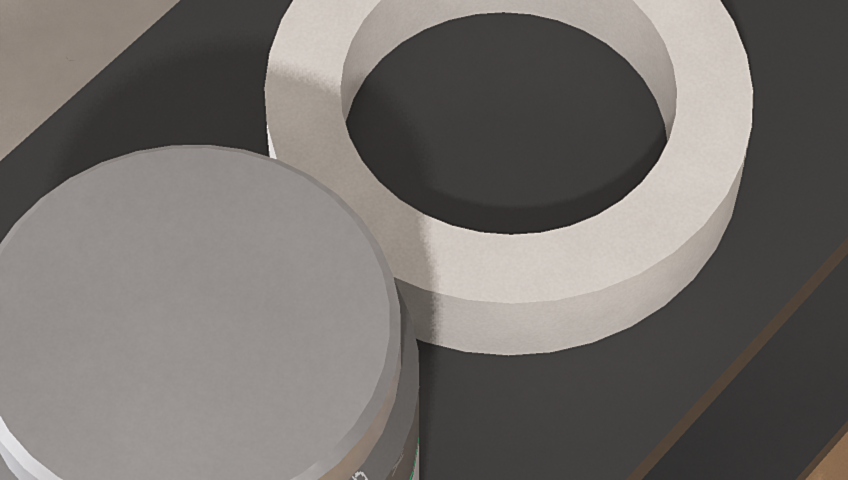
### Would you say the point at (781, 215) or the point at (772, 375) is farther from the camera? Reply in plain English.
The point at (772, 375) is the farther one.

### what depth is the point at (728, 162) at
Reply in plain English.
Its depth is about 592 mm.

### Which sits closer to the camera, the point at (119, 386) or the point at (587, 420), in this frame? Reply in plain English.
The point at (119, 386), it seems.

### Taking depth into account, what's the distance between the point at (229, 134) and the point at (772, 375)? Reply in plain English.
Straight line: 208 mm.

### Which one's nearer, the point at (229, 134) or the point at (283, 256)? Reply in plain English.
Should be the point at (283, 256).

